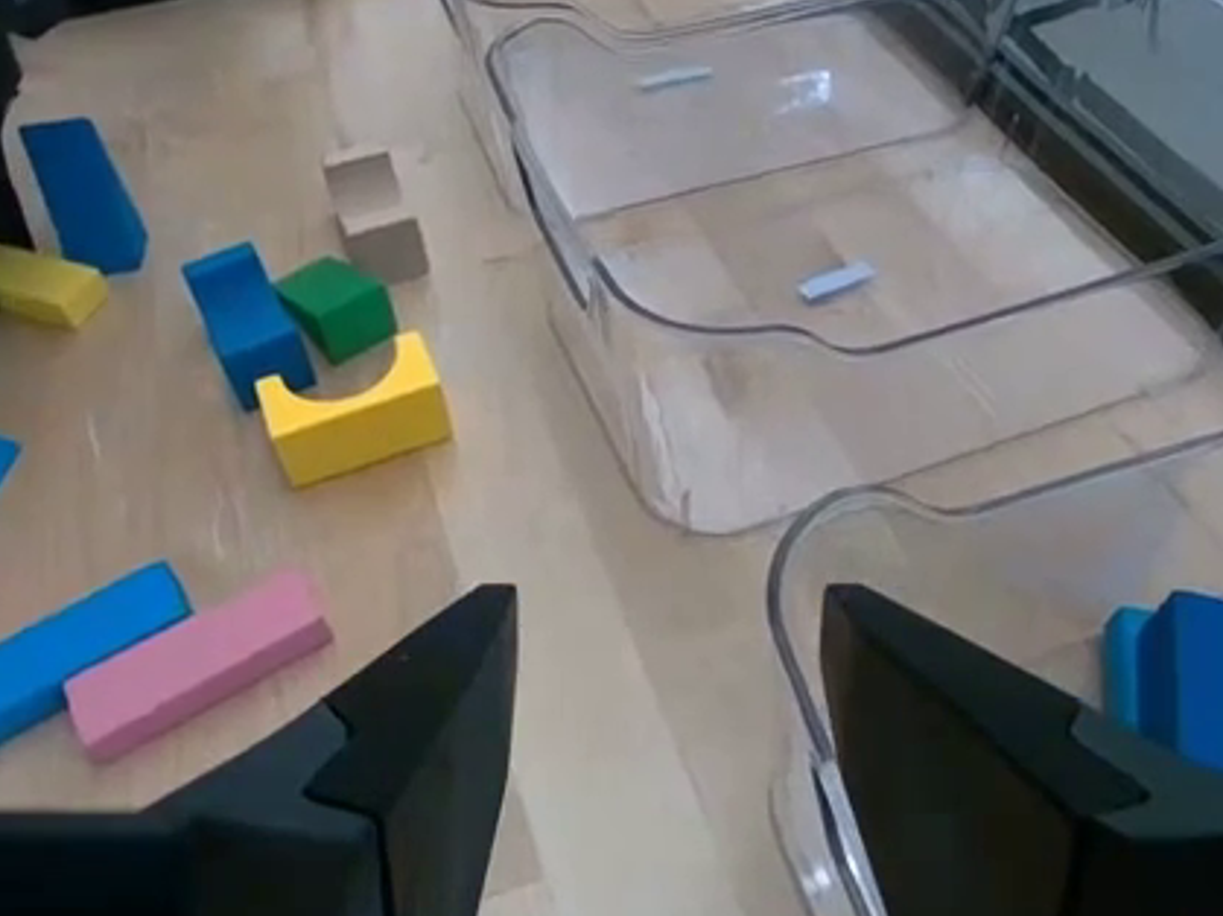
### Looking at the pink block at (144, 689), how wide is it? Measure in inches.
1.1 inches

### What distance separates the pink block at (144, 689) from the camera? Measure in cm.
27.6 centimetres

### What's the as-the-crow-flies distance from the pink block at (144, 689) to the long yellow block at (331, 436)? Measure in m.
0.098 metres

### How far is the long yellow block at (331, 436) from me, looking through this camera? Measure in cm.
32.4 centimetres

